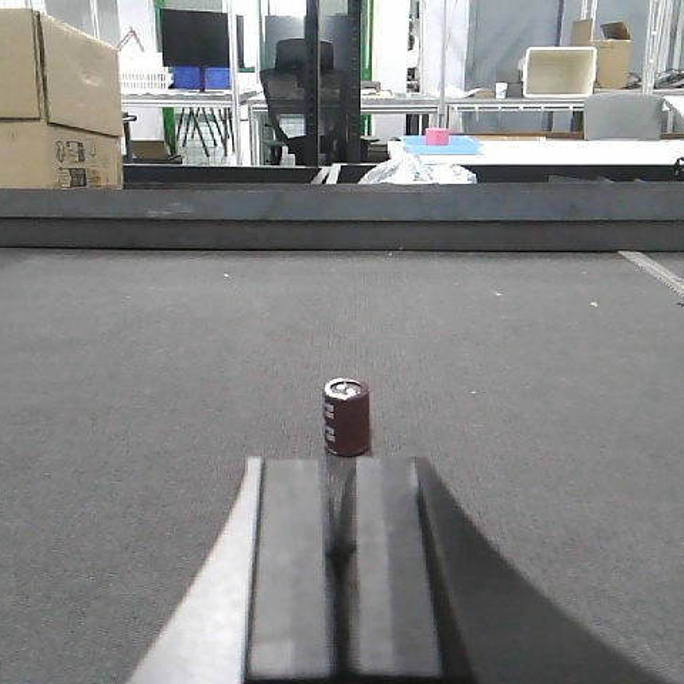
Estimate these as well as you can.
In the real world, how wide is the dark brown cylindrical capacitor?
1.1 in
What's the span of the dark brown cylindrical capacitor along its longest direction?
It comes to about 1.9 in.
